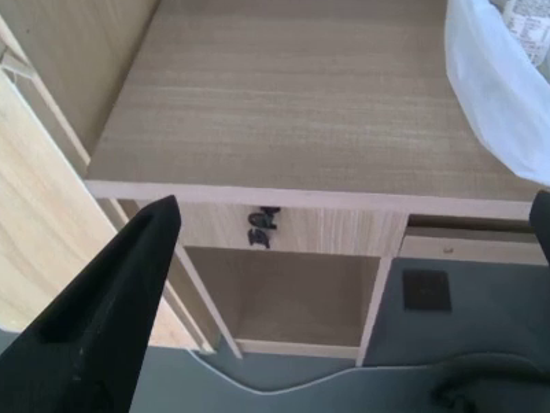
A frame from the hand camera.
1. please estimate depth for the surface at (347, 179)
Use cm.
That's 41.8 cm.
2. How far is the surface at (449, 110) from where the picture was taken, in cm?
I'd estimate 46.2 cm.
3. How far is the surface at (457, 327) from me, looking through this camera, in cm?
Approximately 103.4 cm.
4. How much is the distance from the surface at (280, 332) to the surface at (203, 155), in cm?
approx 58.4 cm
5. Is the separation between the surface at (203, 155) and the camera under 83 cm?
Yes
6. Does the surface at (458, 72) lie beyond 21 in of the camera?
No
